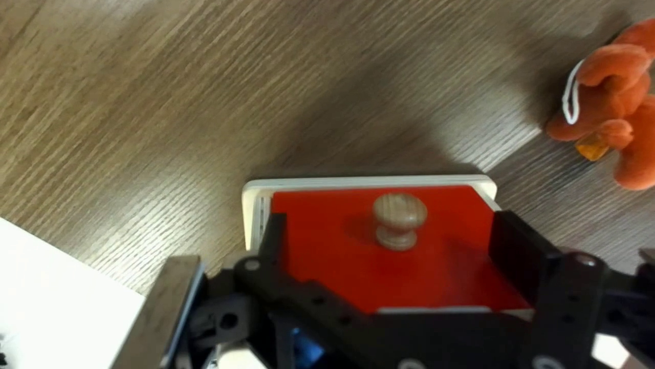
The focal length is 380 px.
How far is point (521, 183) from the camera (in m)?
0.23
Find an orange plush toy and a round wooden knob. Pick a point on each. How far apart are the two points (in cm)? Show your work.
Orange plush toy: at (612, 124), depth: about 17.7 cm
Round wooden knob: at (399, 209), depth: about 15.7 cm
Difference in the image plane: about 11.1 cm
Depth difference = 17.7 - 15.7 = 2.0 cm
Total distance = sqrt(difference in the image plane^2 + depth difference^2) = sqrt(11.1^2 + 2.0^2) = 11.3 cm
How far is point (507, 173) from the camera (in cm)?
22.4
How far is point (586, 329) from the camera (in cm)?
8.1
